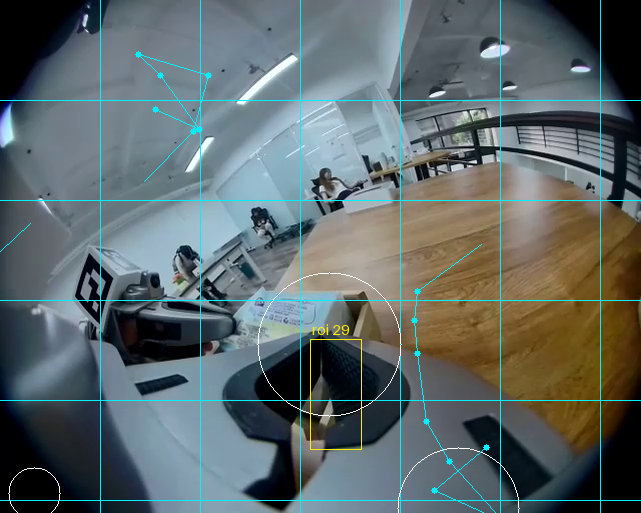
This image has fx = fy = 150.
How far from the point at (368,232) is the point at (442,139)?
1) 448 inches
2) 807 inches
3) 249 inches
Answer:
3) 249 inches
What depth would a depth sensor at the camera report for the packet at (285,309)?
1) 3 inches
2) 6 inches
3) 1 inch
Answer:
2) 6 inches
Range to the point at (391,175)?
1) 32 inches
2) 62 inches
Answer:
2) 62 inches
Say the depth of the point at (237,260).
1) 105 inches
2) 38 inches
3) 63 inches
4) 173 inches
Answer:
4) 173 inches
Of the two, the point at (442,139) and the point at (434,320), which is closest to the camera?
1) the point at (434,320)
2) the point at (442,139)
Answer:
1) the point at (434,320)
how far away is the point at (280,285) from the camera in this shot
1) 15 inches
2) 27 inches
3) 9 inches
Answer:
1) 15 inches
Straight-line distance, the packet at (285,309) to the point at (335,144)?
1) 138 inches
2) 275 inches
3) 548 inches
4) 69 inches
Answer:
1) 138 inches
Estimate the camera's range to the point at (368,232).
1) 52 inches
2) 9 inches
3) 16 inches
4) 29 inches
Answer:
3) 16 inches
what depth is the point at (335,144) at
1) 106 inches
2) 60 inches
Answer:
1) 106 inches
